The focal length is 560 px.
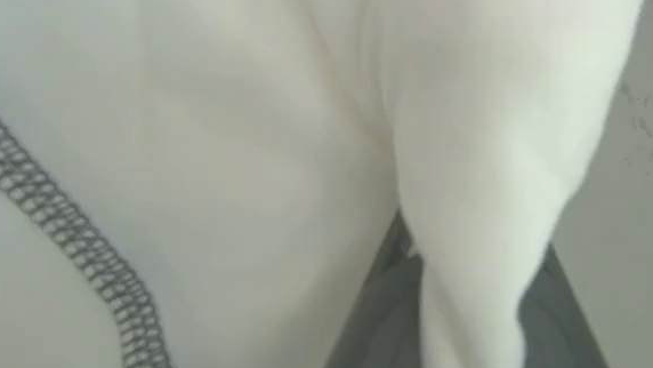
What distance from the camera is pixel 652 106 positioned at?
2.669ft

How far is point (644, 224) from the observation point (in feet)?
2.529

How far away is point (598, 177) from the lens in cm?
73.2

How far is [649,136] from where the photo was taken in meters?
0.802

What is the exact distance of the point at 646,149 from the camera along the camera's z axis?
0.795 m
